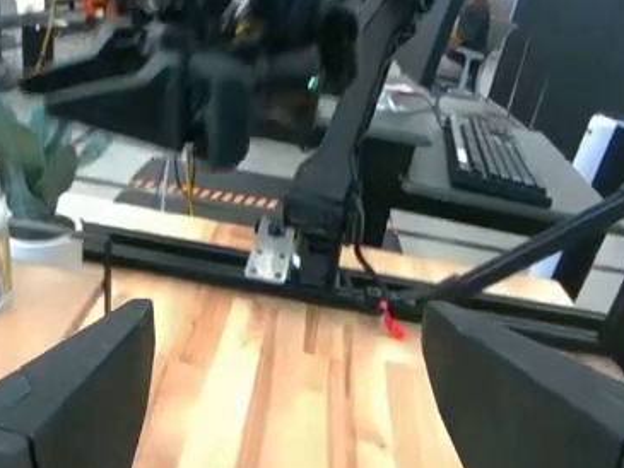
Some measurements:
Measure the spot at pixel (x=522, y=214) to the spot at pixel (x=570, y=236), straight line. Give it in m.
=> approximately 0.277 metres
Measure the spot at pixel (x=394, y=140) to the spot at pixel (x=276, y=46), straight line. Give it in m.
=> approximately 0.545 metres
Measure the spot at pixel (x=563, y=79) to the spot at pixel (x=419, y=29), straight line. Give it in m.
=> approximately 3.307 metres
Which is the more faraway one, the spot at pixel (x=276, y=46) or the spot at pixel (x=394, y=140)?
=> the spot at pixel (x=394, y=140)
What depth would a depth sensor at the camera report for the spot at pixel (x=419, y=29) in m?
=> approximately 0.876 metres
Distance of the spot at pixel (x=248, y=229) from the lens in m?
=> approximately 0.800 metres
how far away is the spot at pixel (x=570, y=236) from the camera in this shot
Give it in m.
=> approximately 0.628 metres
